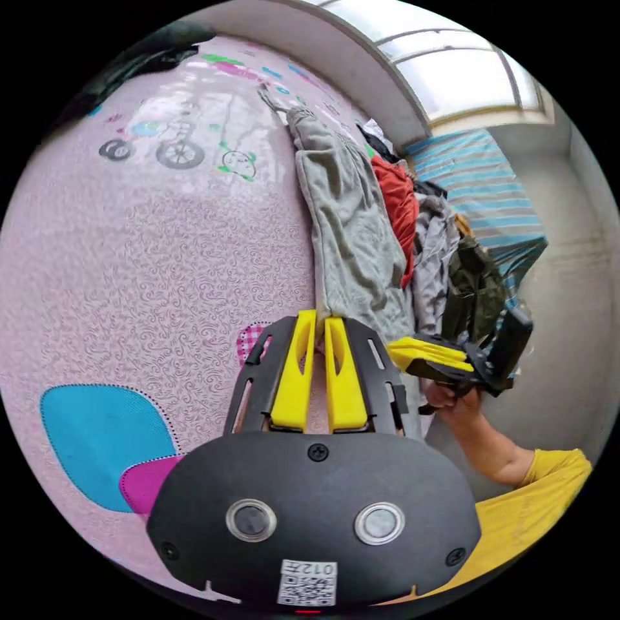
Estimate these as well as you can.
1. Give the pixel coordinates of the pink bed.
[161, 259]
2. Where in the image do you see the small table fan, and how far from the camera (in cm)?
no small table fan visible
